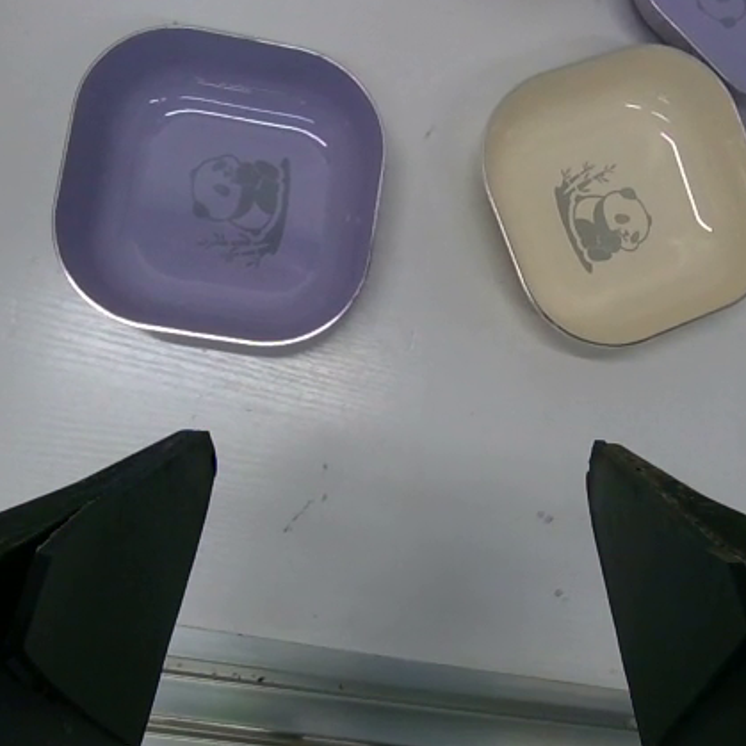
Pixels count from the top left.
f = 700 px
distance from fingertips to the metal rail at 389,698 in millimetres? Just the number.
254
From the jaws, how far left or right is the lilac plate at 219,187 in millimetres? Just the number. Use signs: + is left.
98
What is the fingertip distance to the cream plate at 629,191 in millimetres? Just the number.
288
Forward distance along the gripper's axis, fingertips to the lilac plate at 219,187 in millimetres? Just the number.
211
